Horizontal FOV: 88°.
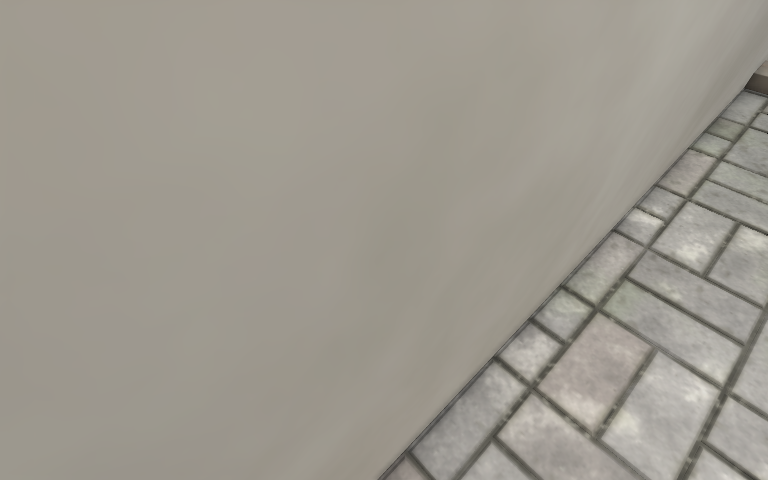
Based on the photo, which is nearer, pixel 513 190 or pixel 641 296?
pixel 513 190

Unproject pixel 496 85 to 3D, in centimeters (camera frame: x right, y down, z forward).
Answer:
(6.2, -8.5, 21.8)

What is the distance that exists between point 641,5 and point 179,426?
40.9 centimetres

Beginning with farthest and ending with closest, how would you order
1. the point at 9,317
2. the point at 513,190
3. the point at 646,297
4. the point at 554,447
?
the point at 646,297 → the point at 554,447 → the point at 513,190 → the point at 9,317

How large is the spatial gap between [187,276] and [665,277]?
0.875 meters

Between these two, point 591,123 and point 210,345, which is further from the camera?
point 591,123

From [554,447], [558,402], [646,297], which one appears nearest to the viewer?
[554,447]

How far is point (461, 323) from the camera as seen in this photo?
426 millimetres

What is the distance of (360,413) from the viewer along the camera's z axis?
353 millimetres

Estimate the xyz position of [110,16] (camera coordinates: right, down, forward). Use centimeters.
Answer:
(-6.1, -5.0, 8.9)

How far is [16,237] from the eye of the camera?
0.326 feet

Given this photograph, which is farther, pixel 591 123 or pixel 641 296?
pixel 641 296

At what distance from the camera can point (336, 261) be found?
0.202 meters

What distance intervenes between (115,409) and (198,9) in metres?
0.144

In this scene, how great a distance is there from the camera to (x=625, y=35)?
312 mm

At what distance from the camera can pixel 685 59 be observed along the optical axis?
0.495 metres

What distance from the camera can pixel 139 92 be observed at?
0.101m

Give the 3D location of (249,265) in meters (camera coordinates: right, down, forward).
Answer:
(-0.054, 0.010, 0.161)

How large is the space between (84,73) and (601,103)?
0.386 m

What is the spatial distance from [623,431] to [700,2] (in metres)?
0.553

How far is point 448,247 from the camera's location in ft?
0.958

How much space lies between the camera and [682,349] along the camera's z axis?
66.6 cm

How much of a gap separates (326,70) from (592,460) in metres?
0.642
